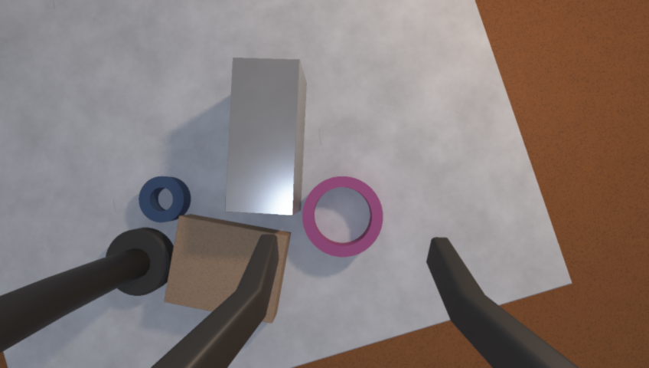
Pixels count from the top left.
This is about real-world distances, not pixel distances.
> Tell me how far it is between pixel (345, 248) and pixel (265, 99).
206 millimetres
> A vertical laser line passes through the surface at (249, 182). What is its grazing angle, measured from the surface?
90°
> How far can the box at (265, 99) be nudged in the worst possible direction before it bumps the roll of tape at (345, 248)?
5 millimetres
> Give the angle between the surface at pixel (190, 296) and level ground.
0°
